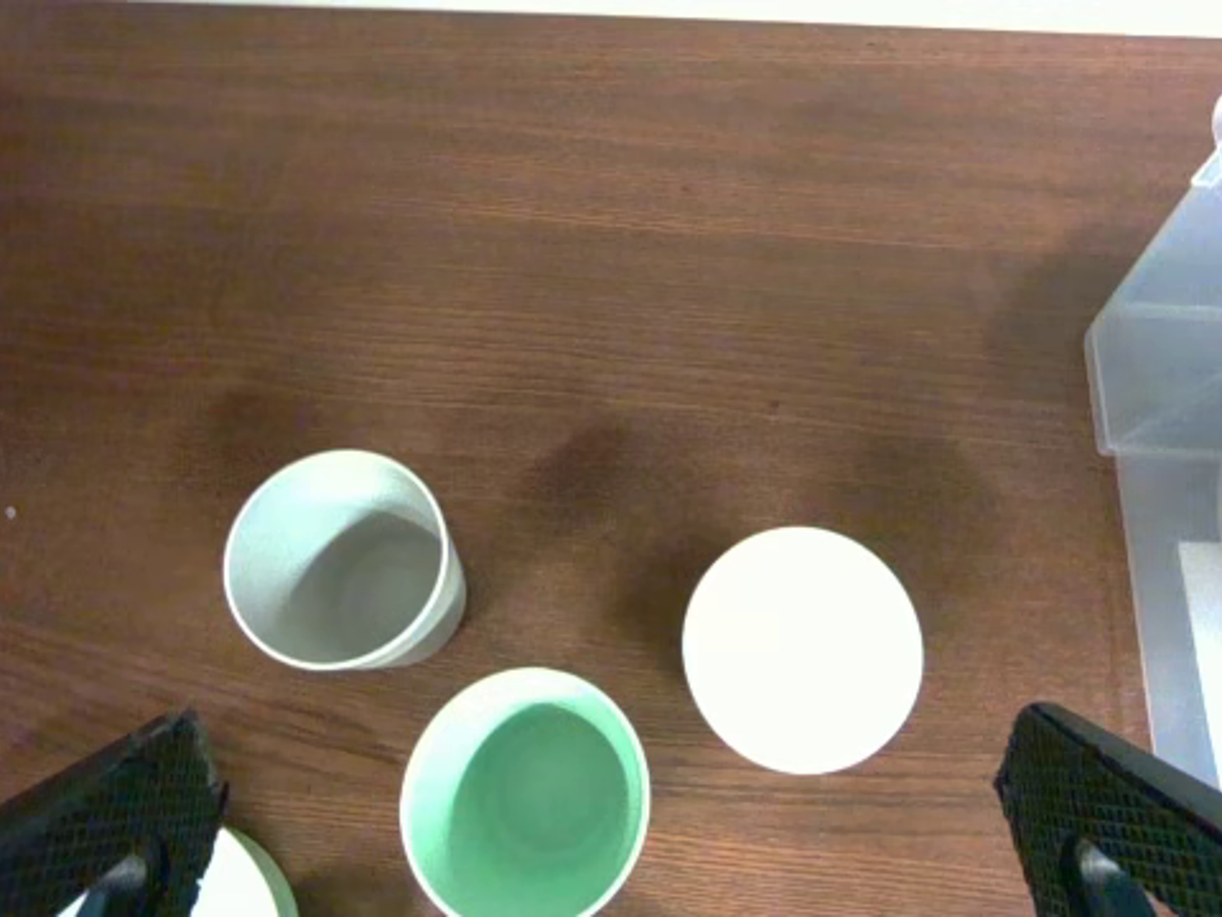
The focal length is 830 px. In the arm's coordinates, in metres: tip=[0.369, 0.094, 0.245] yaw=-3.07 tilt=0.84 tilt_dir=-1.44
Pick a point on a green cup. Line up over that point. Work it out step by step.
Green cup: at (523, 796)
Where the gripper would land: (643, 777)
Gap right in the image ≈ -0.051 m
Gap up in the image ≈ -0.006 m
Image right, in the arm's axes = (cos(yaw), sin(yaw)) = (cos(-3.07), sin(-3.07)) = (-0.997, -0.072)
Image up, in the arm's axes = (-sin(yaw), cos(yaw)) = (0.072, -0.997)
Move = gap right × image right + gap up × image up = -0.051 × (-0.997, -0.072) + (-0.006) × (0.072, -0.997) = (0.050, 0.010) m
Goal = tip + move = (0.369, 0.094) + (0.050, 0.010) = (0.419, 0.104) m
Distance to move = √(0.050² + 0.010²) = 0.051 m
Lined up before the move (within 0.02 m)? 0.051 ≥ 0.02, so no
